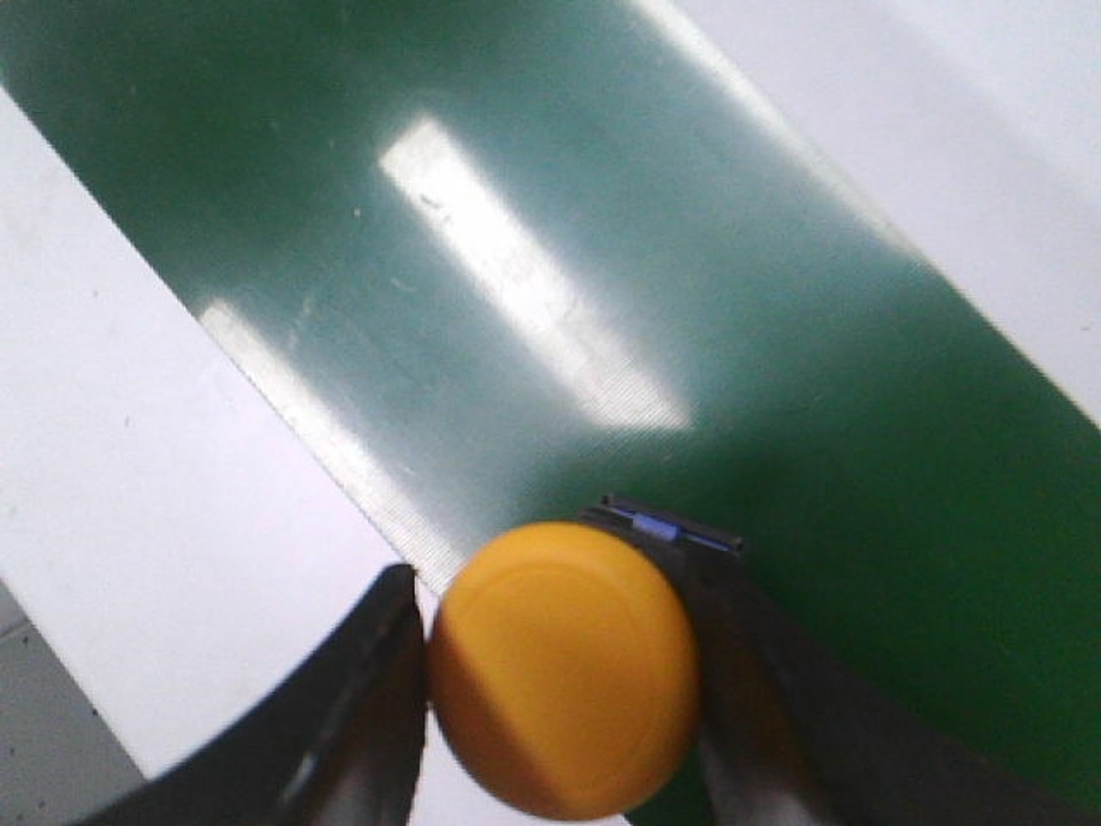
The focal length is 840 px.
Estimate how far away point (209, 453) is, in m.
0.31
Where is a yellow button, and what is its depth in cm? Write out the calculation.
Pixel: (563, 670)
Edge pixels: (429, 671), (697, 671)
Size in pixels = 697 - 429 = 268 px
Real size ≈ 3.3 cm
Distance from the camera = focal length · real size / size in pixels = 840 · 3.3 / 268 = 10.3 cm
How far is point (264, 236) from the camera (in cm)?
23.8
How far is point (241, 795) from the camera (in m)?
0.07
